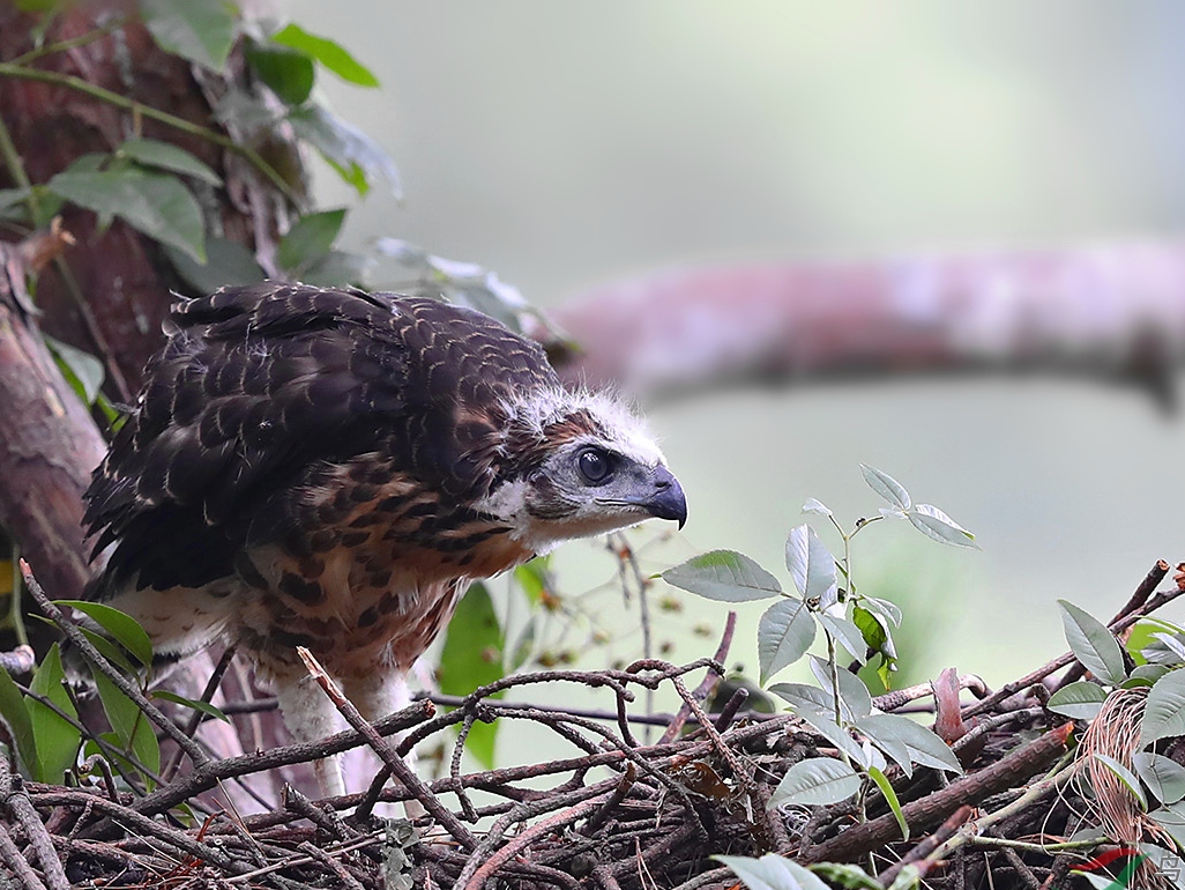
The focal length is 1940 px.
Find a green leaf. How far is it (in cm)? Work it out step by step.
Pixel: (474, 661)
Edge pixels: (471, 586), (478, 762)
Span in pixels = sqrt((478 - 471)^2 + (762 - 586)^2) = 176 px
Real span: about 10.0 cm
Distance from the camera = focal length * real span / span in pixels = 1940 * 10.0 / 176 = 110.2 cm
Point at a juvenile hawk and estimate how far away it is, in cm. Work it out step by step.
Pixel: (350, 482)
Edge pixels: (89, 528), (646, 432)
Span in pixels = sqrt((646 - 89)^2 + (528 - 432)^2) = 565 px
Real span: about 26.0 cm
Distance from the camera = focal length * real span / span in pixels = 1940 * 26.0 / 565 = 89.3 cm
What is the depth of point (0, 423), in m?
0.997
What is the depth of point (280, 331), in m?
0.913
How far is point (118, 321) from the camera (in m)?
1.112
